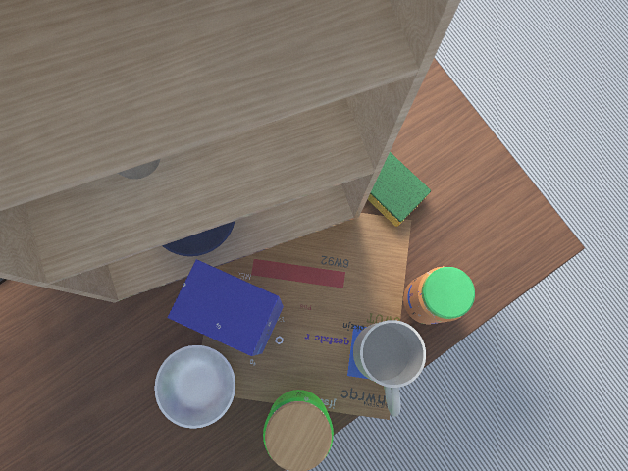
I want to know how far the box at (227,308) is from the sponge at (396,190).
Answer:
around 28.9 cm
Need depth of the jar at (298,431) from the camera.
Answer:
around 58.1 cm
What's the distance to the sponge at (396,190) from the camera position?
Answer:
around 73.1 cm
